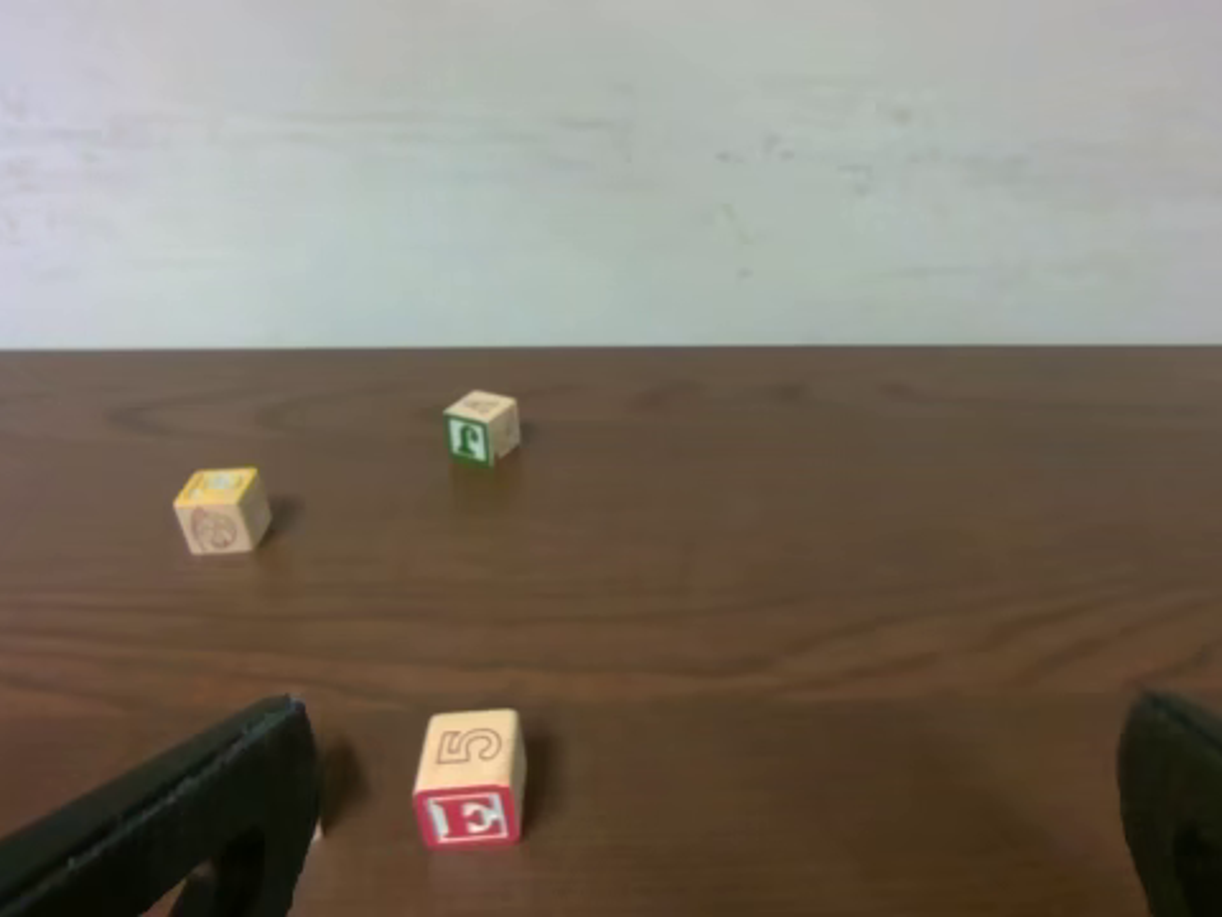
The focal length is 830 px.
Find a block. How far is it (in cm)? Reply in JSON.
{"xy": [472, 760], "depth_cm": 26.1}
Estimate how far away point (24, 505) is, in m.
0.428
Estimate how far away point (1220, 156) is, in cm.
58.6
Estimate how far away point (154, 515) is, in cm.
42.4
